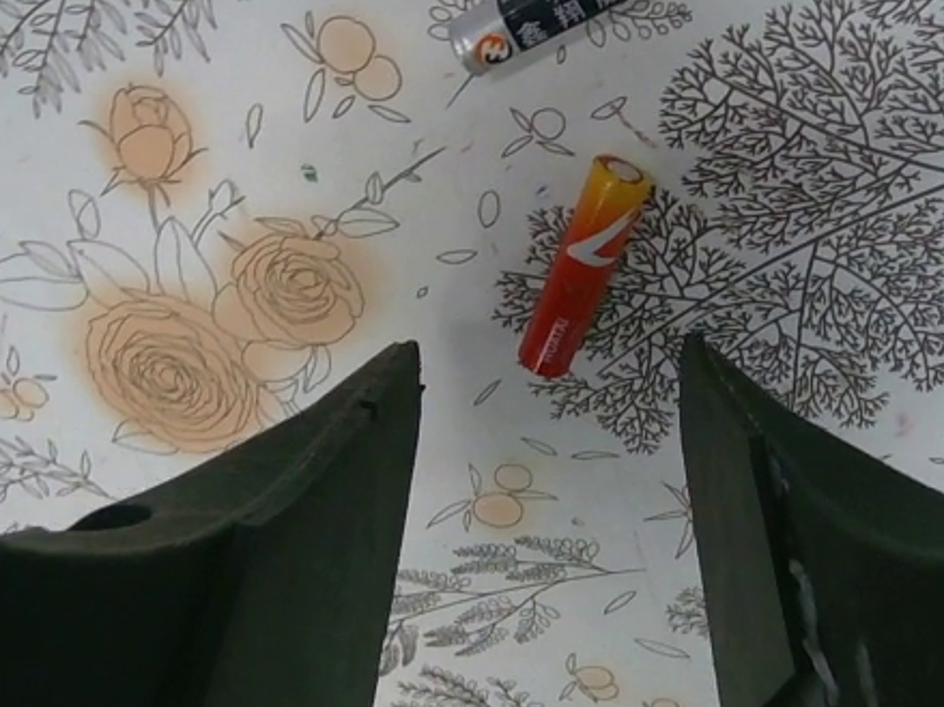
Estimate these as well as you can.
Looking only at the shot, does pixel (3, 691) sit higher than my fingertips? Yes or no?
No.

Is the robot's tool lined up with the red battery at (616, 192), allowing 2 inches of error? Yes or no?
yes

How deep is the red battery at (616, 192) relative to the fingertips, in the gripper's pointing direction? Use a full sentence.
In the gripper's forward direction, the gap from the tips to the red battery at (616, 192) measures 0.016 meters.

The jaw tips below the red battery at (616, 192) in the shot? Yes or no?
Yes.

